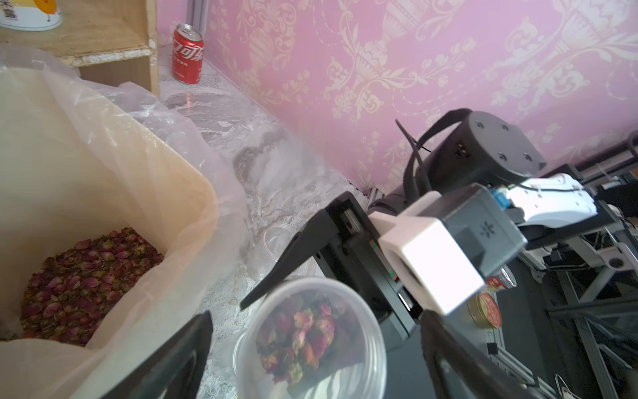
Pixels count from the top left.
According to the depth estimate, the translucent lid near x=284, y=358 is 8cm from the camera.
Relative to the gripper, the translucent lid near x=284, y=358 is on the left.
